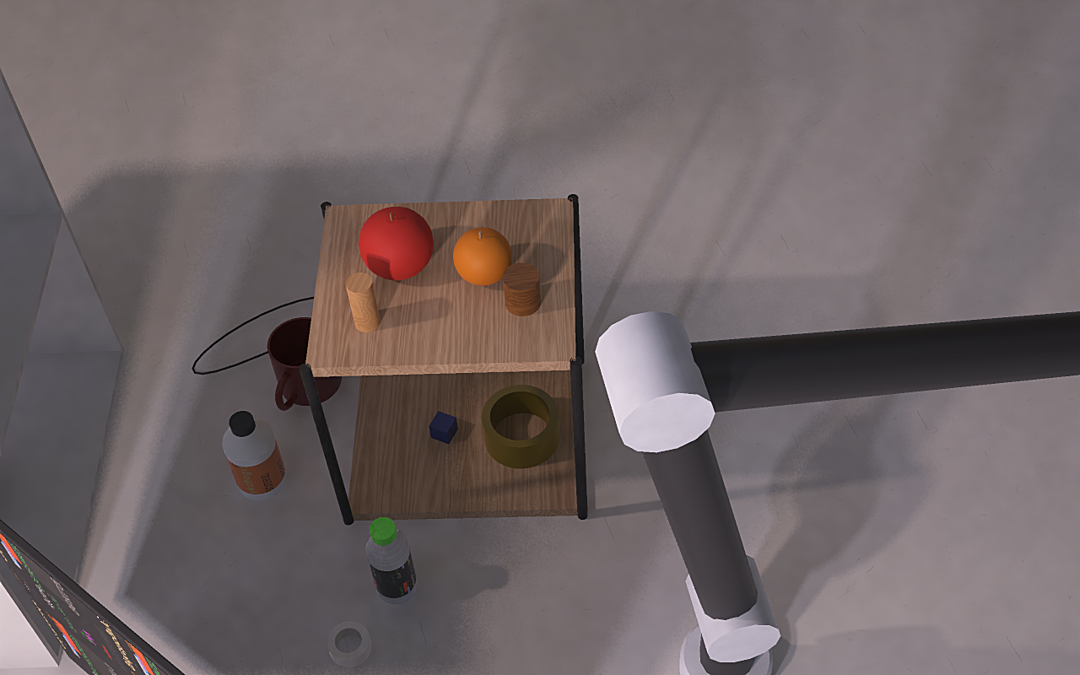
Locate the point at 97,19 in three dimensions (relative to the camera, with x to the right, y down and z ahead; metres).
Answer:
(-0.754, -0.541, 2.465)

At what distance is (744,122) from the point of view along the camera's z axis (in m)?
2.235

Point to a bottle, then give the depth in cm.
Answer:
(254, 456), 177.5 cm

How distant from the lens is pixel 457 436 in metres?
1.873

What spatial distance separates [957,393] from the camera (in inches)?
74.75

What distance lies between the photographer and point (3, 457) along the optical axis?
1.897m

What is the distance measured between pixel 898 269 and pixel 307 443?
0.853 m

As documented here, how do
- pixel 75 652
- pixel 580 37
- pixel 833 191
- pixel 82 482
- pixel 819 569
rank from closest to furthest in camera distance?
1. pixel 75 652
2. pixel 819 569
3. pixel 82 482
4. pixel 833 191
5. pixel 580 37

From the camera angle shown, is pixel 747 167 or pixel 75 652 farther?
pixel 747 167

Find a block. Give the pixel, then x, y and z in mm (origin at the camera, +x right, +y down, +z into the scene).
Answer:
(443, 427), at (-124, 115, 1851)

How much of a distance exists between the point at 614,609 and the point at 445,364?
38.7cm

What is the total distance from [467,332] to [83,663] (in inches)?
21.79

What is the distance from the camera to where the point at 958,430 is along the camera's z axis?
1.862m

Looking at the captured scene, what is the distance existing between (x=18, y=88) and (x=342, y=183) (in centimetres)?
60.6

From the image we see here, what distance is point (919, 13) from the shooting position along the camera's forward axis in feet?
7.796

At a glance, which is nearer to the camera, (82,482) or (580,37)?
(82,482)

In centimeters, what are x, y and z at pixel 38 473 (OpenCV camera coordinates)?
(-65.1, 17.7, 187.8)

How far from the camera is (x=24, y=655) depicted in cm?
168.9

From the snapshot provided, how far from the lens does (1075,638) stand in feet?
5.498
